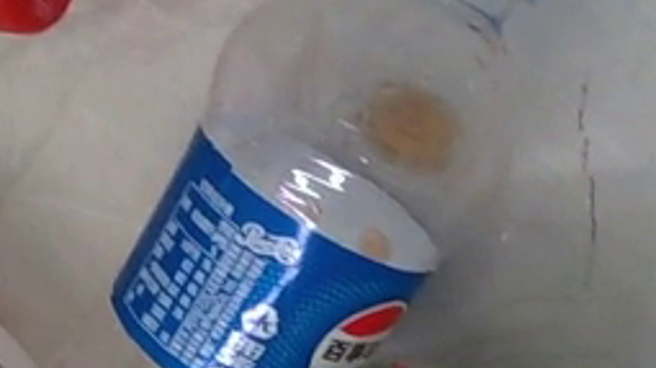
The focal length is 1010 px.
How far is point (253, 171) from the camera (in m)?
0.19
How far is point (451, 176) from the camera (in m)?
0.21
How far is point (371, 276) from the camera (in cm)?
19.2
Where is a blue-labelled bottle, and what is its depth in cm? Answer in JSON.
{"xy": [346, 160], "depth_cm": 19.1}
